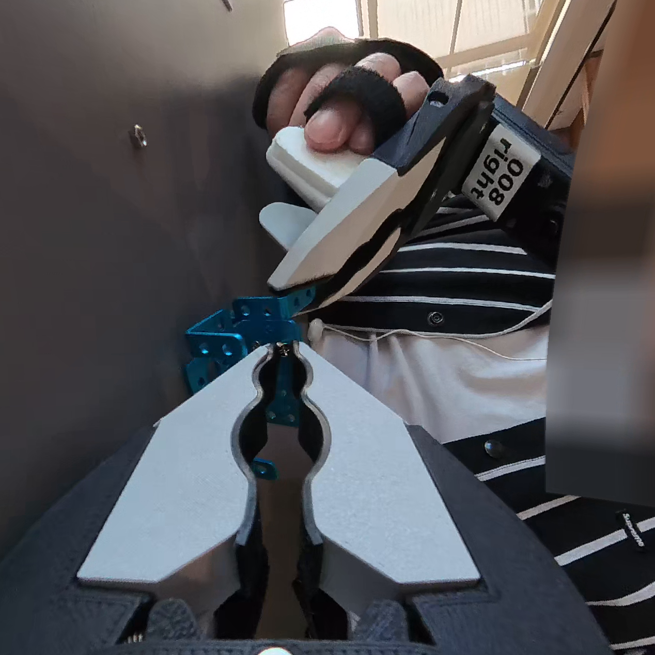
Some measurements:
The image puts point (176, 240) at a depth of 14.6 cm.
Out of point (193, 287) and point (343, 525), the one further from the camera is point (193, 287).
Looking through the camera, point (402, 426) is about 9.5 cm away.
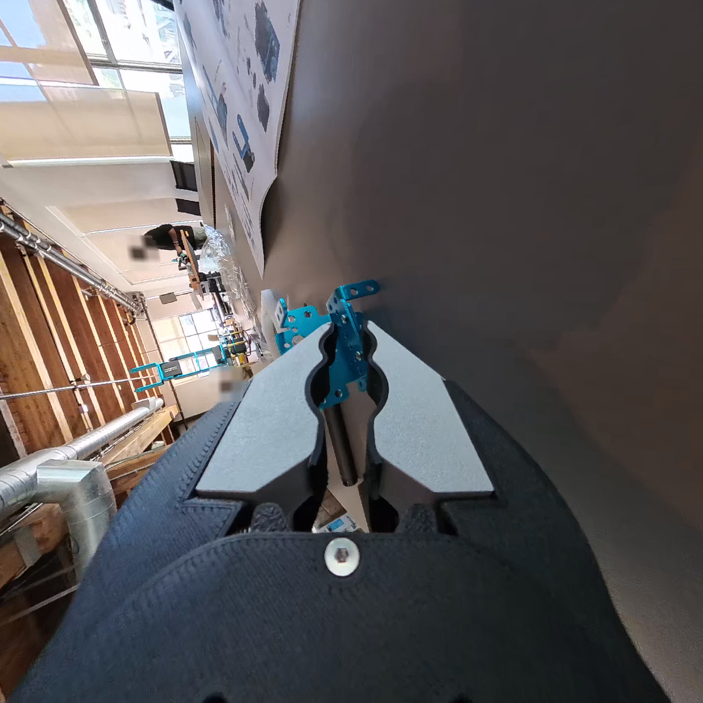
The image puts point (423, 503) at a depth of 6.4 cm.
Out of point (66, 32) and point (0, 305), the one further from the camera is point (0, 305).
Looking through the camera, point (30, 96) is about 319.0 cm away.
